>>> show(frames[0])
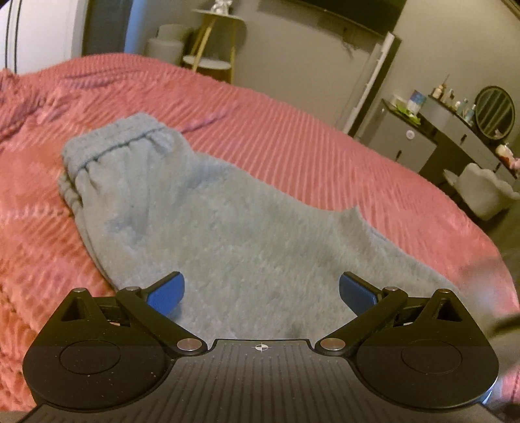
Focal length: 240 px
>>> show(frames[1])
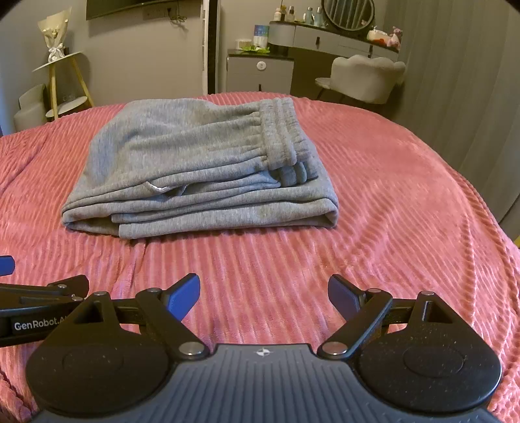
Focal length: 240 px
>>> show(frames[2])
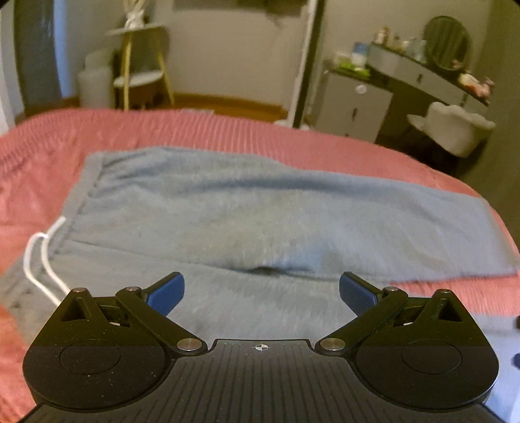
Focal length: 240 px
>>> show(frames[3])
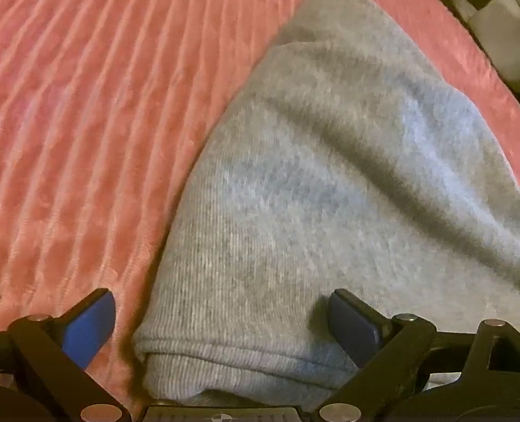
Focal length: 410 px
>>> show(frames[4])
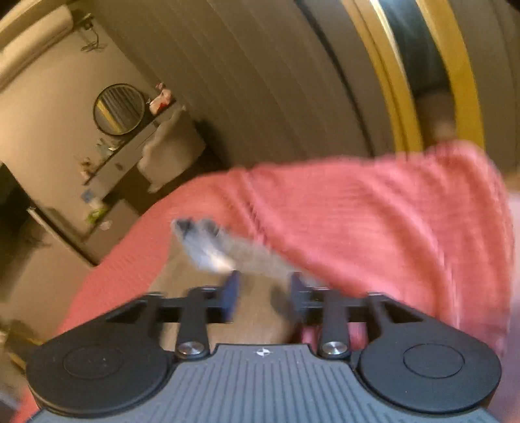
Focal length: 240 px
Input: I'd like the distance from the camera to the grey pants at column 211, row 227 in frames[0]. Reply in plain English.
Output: From the look of it, the grey pants at column 211, row 227 in frames[0] is 25.3 centimeters from the camera.
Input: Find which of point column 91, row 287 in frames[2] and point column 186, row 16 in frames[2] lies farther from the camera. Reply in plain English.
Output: From the camera's viewpoint, the farther of point column 91, row 287 in frames[2] and point column 186, row 16 in frames[2] is point column 186, row 16 in frames[2].
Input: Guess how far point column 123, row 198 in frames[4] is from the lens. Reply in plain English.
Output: The depth of point column 123, row 198 in frames[4] is 155.1 centimeters.
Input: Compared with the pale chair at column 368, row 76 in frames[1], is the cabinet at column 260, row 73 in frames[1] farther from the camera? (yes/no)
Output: Yes.
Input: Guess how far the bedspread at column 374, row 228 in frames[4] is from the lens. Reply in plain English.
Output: The depth of the bedspread at column 374, row 228 in frames[4] is 24.0 centimeters.
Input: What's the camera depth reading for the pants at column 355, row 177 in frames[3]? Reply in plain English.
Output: Along the camera's viewing axis, the pants at column 355, row 177 in frames[3] is 18.4 centimeters out.
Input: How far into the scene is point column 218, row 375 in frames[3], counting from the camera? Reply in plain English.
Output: In camera coordinates, point column 218, row 375 in frames[3] has a depth of 13.1 centimeters.
